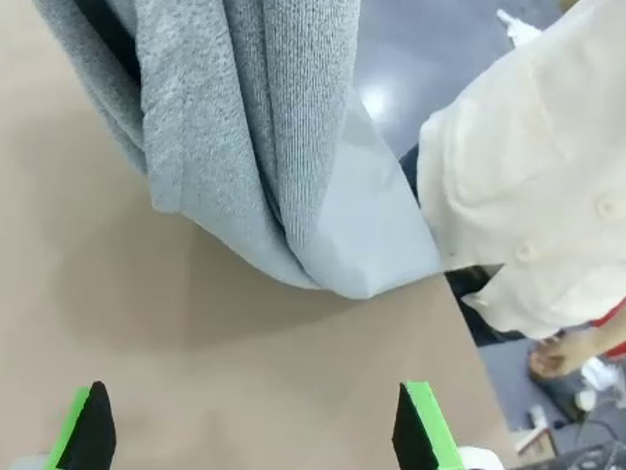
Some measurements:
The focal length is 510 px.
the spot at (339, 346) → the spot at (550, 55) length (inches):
15.4
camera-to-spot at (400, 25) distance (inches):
87.0
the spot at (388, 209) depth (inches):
22.9
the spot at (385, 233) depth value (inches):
21.7
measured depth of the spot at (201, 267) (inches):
18.8
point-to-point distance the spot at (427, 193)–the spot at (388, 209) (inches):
4.7
